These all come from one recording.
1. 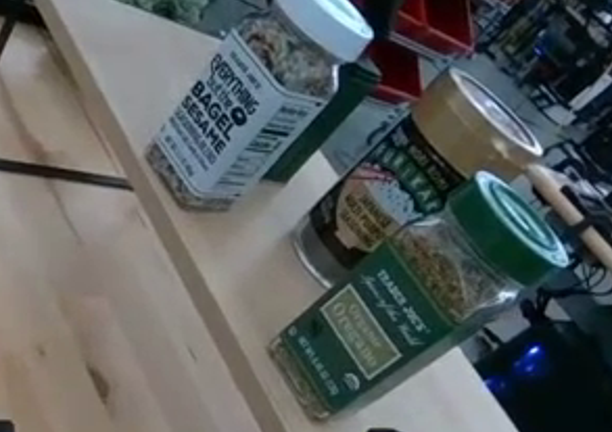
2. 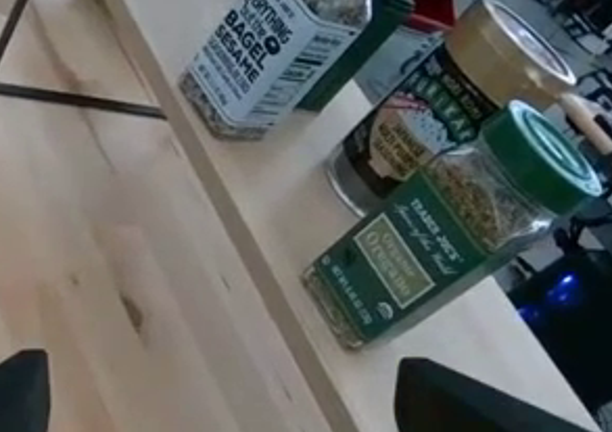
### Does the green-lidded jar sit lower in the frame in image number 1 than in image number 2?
yes

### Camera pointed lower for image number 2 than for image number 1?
yes

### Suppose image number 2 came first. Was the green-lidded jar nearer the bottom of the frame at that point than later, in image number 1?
no

